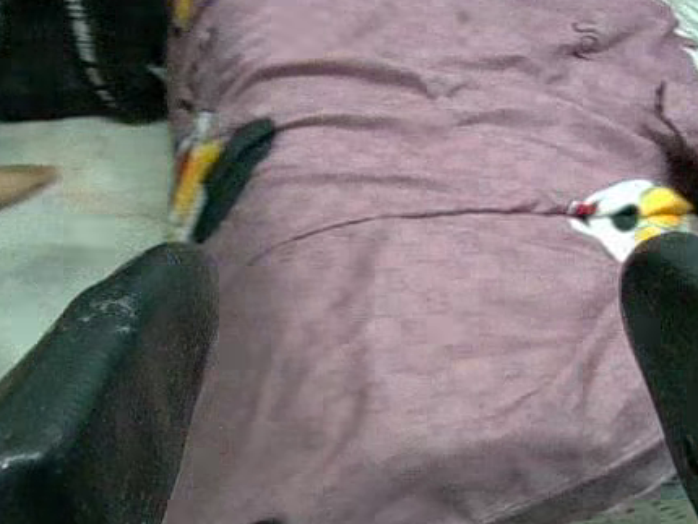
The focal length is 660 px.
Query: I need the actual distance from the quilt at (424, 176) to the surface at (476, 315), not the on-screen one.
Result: Just about 4.9 in.
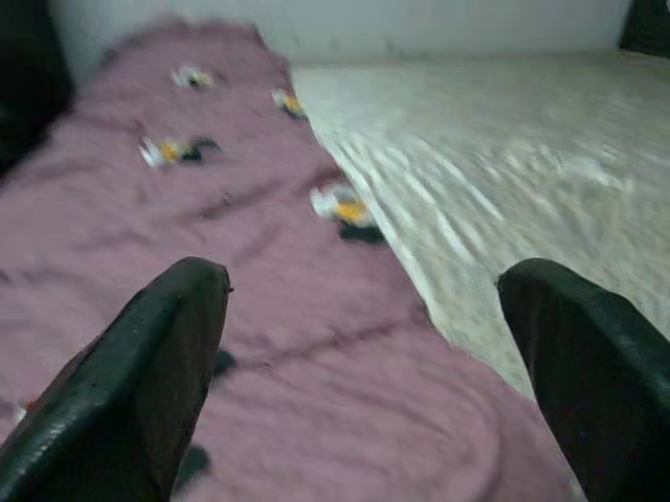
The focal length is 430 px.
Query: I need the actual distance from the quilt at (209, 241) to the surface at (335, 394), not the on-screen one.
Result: Just about 9.5 in.
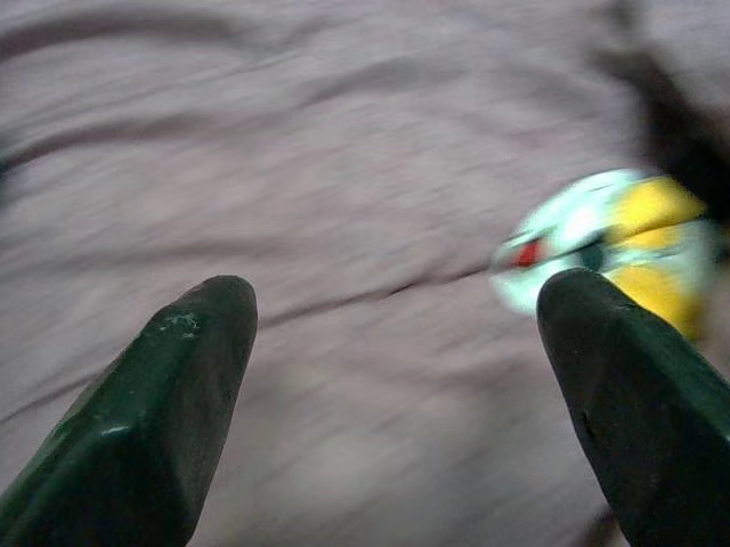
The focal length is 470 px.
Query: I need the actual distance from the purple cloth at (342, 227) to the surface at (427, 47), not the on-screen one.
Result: Just about 4.1 in.
